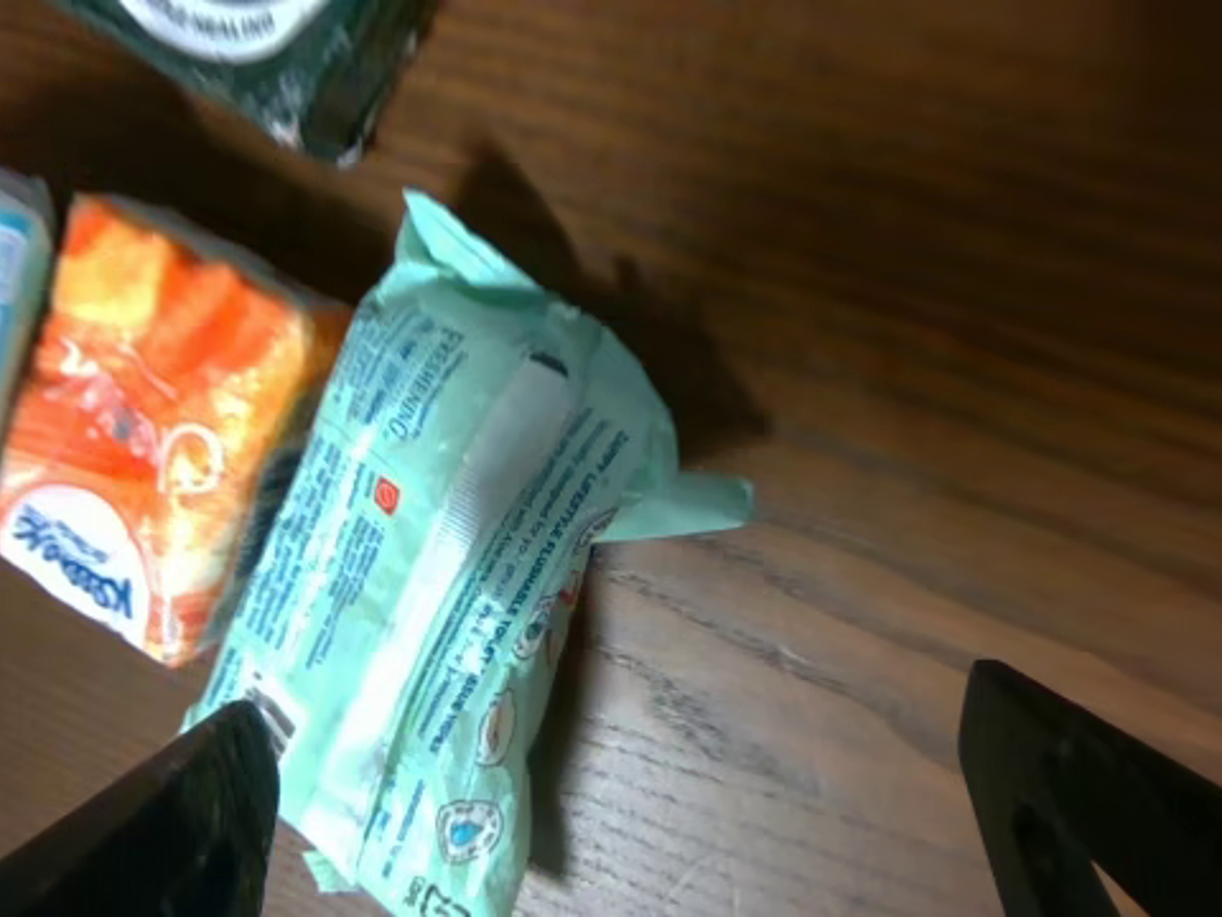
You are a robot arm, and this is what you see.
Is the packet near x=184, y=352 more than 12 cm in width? Nope.
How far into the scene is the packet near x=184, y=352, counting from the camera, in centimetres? ~14.2 cm.
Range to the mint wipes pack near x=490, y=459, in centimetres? ~12.7 cm.
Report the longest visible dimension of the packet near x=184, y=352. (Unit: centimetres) ~7.4 cm.
